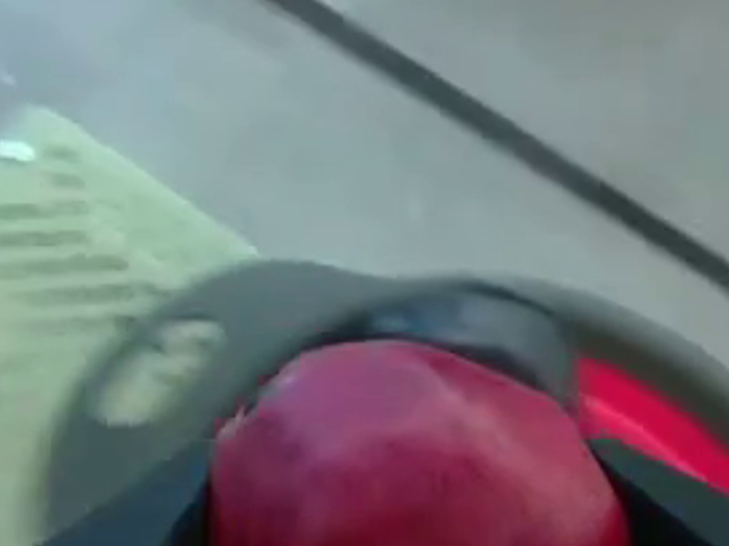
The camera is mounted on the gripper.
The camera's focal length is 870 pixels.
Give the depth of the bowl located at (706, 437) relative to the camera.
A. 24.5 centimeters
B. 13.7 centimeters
A

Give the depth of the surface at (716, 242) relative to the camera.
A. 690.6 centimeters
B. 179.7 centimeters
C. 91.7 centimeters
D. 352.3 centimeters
B

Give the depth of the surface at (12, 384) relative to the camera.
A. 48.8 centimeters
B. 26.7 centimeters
B

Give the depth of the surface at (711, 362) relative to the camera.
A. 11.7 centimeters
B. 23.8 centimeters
B

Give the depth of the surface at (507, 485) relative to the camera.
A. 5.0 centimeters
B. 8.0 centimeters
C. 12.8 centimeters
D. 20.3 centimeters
B

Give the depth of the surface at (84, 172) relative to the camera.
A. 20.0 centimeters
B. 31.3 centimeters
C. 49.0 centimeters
B

